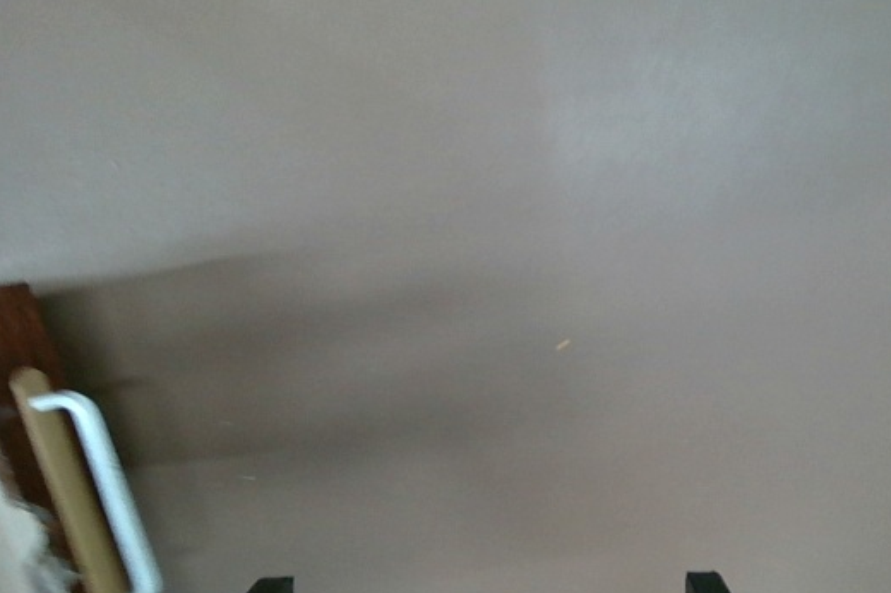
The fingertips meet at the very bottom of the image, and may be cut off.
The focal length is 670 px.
Input: from the fingertips, is the handle located at column 115, row 499 under 7.6 in away
Output: No.
